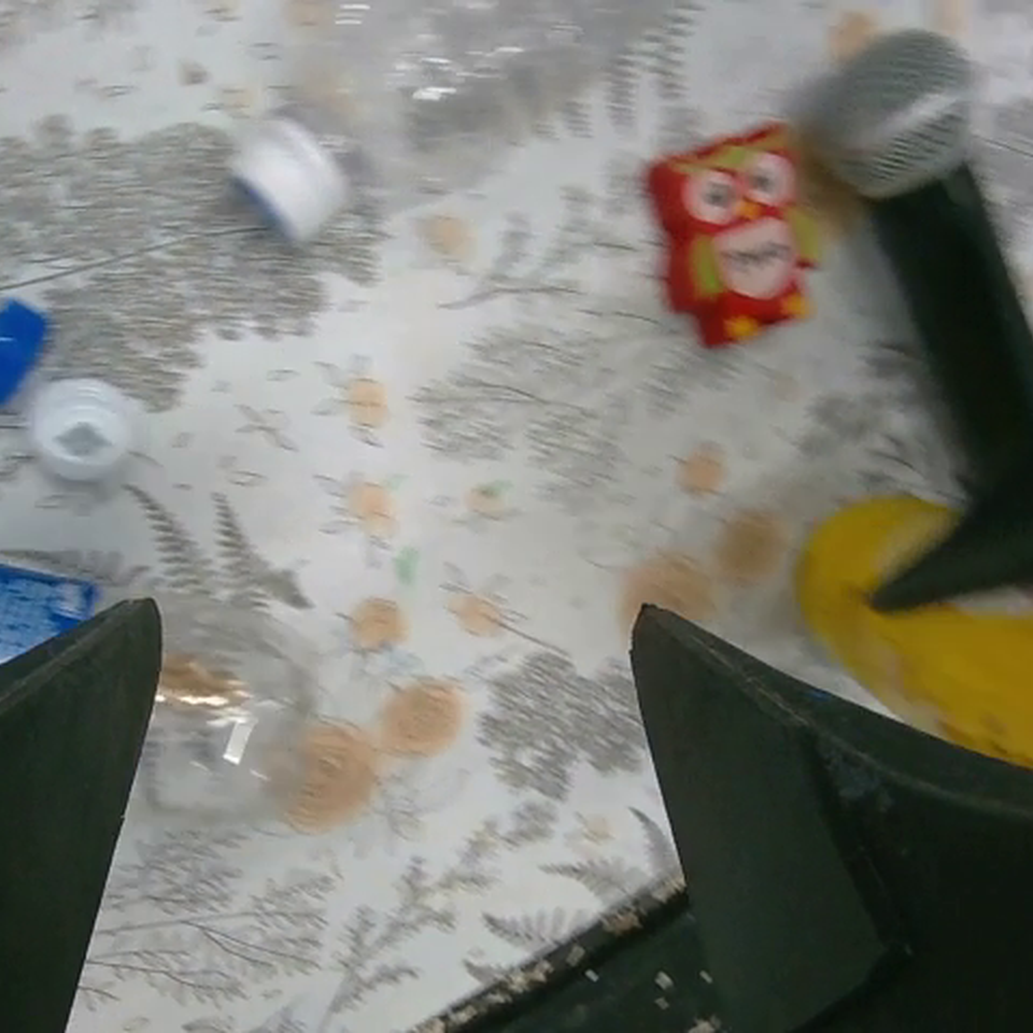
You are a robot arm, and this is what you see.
If the picture loses rows of pixels from its bottom, does the blue cap at 7,354 outlast the yellow bottle at 1003,672? Answer in JSON. -> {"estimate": "yes"}
In standard image coordinates, where y grows downward, which of the red owl block at 726,199 or the yellow bottle at 1003,672 has the smaller y value? Answer in JSON. -> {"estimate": "the red owl block"}
A tally swapped the sizes of the two items. Which item, the blue cap at 7,354 or the red owl block at 726,199, did it record as the small one? Answer in JSON. -> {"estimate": "the red owl block"}
If both were moved onto an empty tray, which would take up less of its surface, the red owl block at 726,199 or the blue cap at 7,354? Answer in JSON. -> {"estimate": "the blue cap"}
If this photo were printed on thin paper and held up to a light, would the blue cap at 7,354 look to the left or right of the yellow bottle at 1003,672 when seen from the front? Answer in JSON. -> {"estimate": "left"}
For a viewer looking at a mirror reflection of this photo, which item sits on the right-hand side, the red owl block at 726,199 or the yellow bottle at 1003,672? Answer in JSON. -> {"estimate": "the red owl block"}
